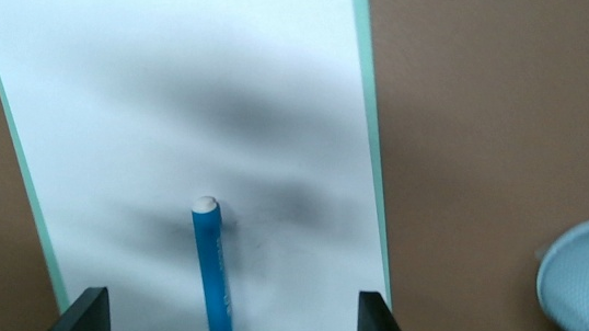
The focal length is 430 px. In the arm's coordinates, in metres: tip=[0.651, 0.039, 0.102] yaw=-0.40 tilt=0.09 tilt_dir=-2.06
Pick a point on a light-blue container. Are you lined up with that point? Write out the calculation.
Light-blue container: pixel (582, 287)
Where the gripper would land: (247, 207)
Gap right in the picture ≈ 0.193 m
Gap up in the picture ≈ -0.038 m
Picture right, in the arm's axes = (cos(yaw), sin(yaw)) = (cos(-0.40), sin(-0.40)) = (0.921, -0.389)
Picture up, in the arm's axes = (-sin(yaw), cos(yaw)) = (0.389, 0.921)
Move = gap right × picture right + gap up × picture up = 0.193 × (0.921, -0.389) + (-0.038) × (0.389, 0.921) = (0.163, -0.110) m
New position = tip + move = (0.651, 0.039) + (0.163, -0.110) = (0.814, -0.071) m
Distance to move = √(0.163² + (-0.110)²) = 0.197 m
Lined up (within 0.02 m)? 0.197 ≥ 0.02, so no
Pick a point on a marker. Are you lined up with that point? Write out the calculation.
Marker: pixel (210, 272)
Where the gripper would land: (247, 207)
Gap right in the picture ≈ -0.024 m
Gap up in the picture ≈ -0.036 m
Picture right, in the arm's axes = (cos(yaw), sin(yaw)) = (cos(-0.40), sin(-0.40)) = (0.921, -0.389)
Picture up, in the arm's axes = (-sin(yaw), cos(yaw)) = (0.389, 0.921)
Move = gap right × picture right + gap up × picture up = -0.024 × (0.921, -0.389) + (-0.036) × (0.389, 0.921) = (-0.036, -0.024) m
New position = tip + move = (0.651, 0.039) + (-0.036, -0.024) = (0.615, 0.015) m
Distance to move = √((-0.036)² + (-0.024)²) = 0.043 m
Lined up (within 0.02 m)? 0.043 ≥ 0.02, so no
